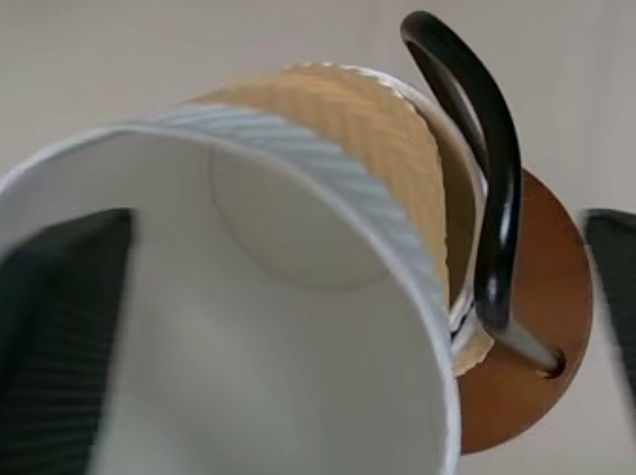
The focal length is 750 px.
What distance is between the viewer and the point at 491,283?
134mm

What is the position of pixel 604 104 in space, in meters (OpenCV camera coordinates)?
(0.098, -0.046, 0.255)

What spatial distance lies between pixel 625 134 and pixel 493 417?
10.3 centimetres

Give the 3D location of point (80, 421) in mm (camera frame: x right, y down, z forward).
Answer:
(-26, 20, 81)

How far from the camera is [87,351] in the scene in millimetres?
83

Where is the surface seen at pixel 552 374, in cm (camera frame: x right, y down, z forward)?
(7.1, 4.1, 23.3)

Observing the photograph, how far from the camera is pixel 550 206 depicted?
0.800 feet

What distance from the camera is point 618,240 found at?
0.100 metres

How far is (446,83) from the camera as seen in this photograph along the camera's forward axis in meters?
0.157

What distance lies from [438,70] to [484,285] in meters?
0.049

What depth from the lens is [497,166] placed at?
132mm

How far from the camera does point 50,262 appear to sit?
0.248ft

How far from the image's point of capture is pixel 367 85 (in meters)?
0.169

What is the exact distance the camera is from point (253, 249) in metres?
0.175
